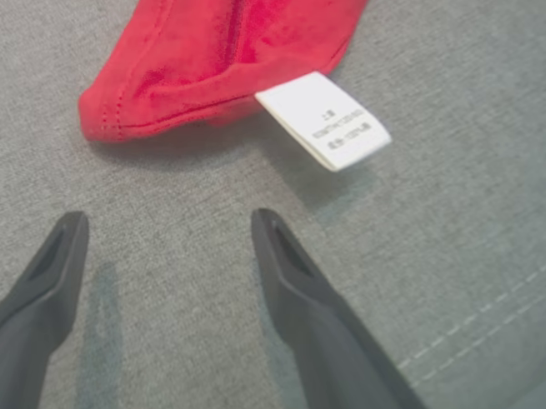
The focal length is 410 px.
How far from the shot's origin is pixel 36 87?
12.9cm

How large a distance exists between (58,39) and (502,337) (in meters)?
0.172

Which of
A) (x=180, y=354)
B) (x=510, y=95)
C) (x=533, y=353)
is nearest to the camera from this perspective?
(x=180, y=354)

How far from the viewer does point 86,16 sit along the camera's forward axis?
14.5 centimetres

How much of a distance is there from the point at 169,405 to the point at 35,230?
0.199ft

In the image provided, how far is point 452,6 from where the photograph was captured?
16.1 centimetres

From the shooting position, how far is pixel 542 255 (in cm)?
13.9

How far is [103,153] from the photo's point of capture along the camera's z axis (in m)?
0.122

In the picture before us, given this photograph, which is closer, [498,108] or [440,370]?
[440,370]

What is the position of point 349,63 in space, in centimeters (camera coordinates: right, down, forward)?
(2.6, -4.8, 14.6)

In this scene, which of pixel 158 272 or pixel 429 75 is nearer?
pixel 158 272

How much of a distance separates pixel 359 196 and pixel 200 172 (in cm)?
4.8

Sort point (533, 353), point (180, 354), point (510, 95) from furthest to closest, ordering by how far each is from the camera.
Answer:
1. point (510, 95)
2. point (533, 353)
3. point (180, 354)

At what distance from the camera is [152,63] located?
0.115m

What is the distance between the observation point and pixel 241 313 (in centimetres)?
11.5

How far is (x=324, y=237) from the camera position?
0.412ft

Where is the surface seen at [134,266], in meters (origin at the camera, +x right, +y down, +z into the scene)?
(-0.039, 0.018, 0.113)

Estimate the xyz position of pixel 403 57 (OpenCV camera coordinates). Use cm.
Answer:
(4.4, -5.1, 15.0)

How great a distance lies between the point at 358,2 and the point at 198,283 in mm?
109

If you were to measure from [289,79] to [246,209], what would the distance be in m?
0.041

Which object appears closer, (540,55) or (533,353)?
(533,353)

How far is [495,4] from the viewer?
6.44 inches
